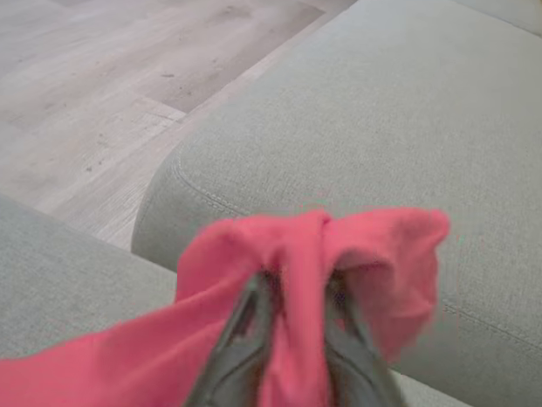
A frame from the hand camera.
Say which is nearer to the lens: pixel 527,389 or pixel 125,275. Return JSON.
Answer:
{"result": "pixel 125,275"}
Work out whether pixel 441,136 or pixel 229,166 is the more distant one. Return JSON.
Answer:
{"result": "pixel 441,136"}
I need to know: is pixel 25,272 over 40cm from the camera? Return JSON.
Answer:
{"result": false}
Can you tell how far pixel 162,21 is from the camera (centimetres)? Round it. Return JSON.
Answer:
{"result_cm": 159}
If I'm looking through this camera, how far away is pixel 41,315 (centimetres)? Round it. Return JSON.
Answer:
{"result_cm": 25}
